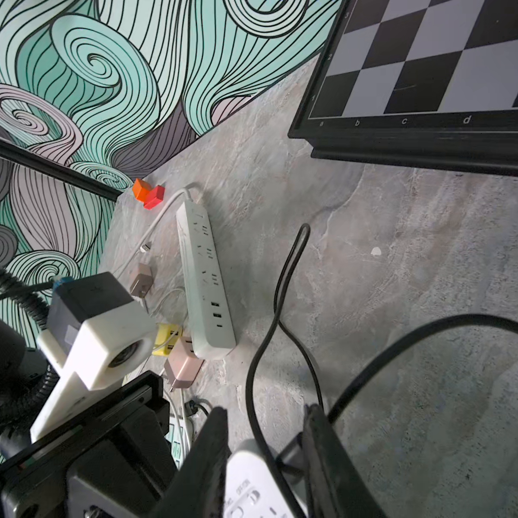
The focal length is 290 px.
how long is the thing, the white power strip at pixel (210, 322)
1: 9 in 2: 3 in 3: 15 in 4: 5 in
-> 1
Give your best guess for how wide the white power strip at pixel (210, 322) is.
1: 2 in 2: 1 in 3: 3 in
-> 1
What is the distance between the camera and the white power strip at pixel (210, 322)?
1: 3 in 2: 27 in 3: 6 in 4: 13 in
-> 4
